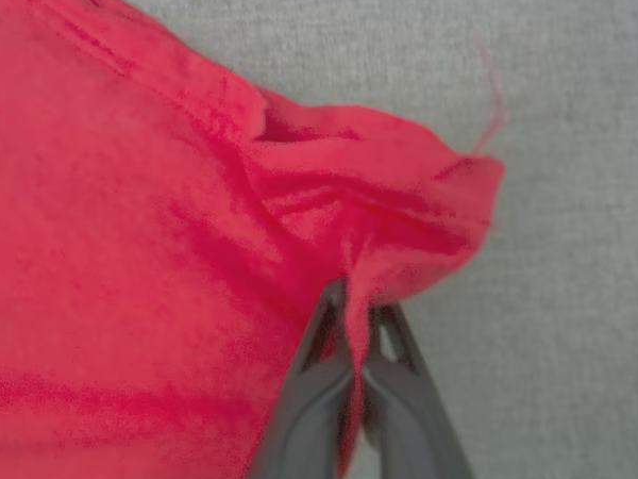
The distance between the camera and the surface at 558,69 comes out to 0.153 metres.
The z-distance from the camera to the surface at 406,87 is 0.155 metres.
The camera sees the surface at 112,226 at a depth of 0.159 metres.
